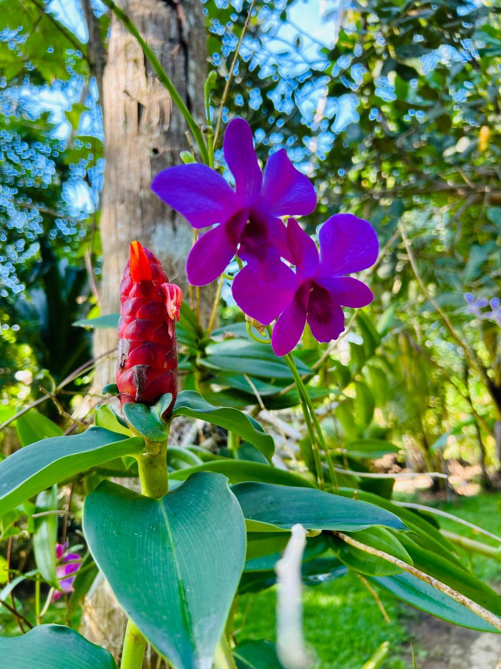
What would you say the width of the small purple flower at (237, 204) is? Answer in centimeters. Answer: 7.7 cm
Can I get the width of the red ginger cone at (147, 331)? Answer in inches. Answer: 1.2 in
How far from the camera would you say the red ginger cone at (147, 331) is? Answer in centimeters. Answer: 33.7 cm
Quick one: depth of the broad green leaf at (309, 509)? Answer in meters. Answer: 0.336 m
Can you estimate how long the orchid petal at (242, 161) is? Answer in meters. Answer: 0.045 m
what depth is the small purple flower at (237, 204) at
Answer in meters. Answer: 0.333 m
